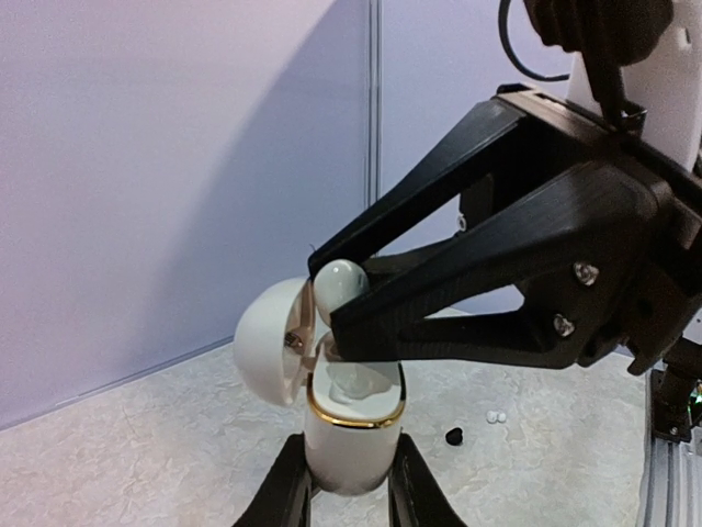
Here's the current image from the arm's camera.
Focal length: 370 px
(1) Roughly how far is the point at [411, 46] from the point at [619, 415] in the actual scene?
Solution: Straight line: 89.6 cm.
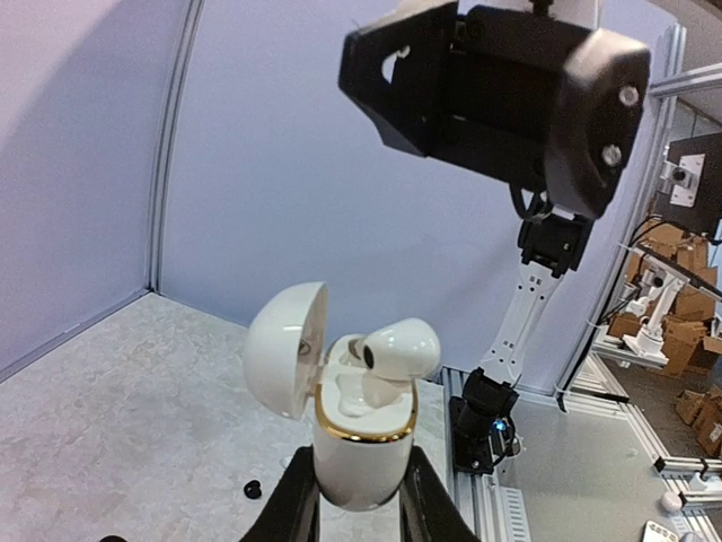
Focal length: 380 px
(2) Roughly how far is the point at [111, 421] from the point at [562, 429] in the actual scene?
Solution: Straight line: 82.7 cm.
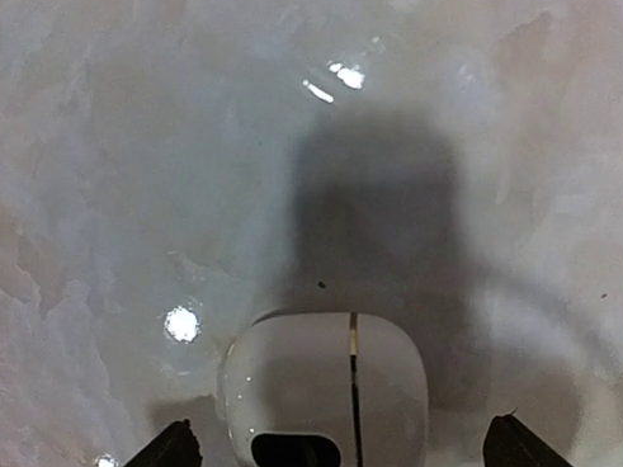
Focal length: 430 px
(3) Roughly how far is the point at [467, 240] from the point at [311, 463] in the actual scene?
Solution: Straight line: 5.9 cm.
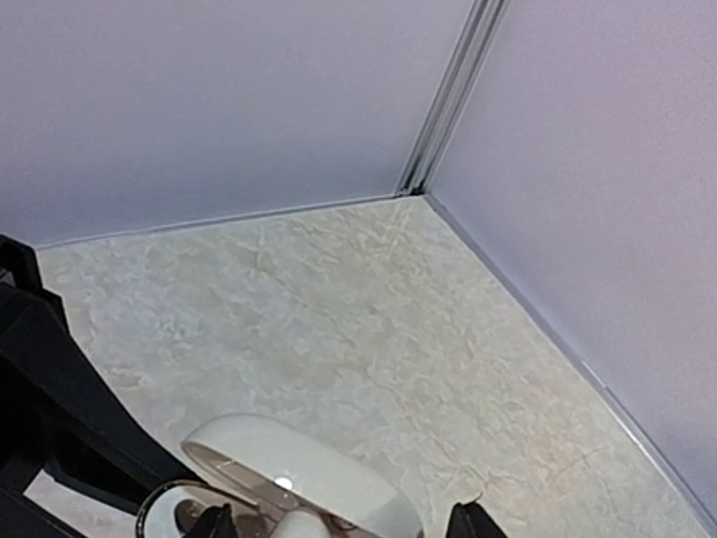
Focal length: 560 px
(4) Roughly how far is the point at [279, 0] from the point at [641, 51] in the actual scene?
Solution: Straight line: 39.1 cm.
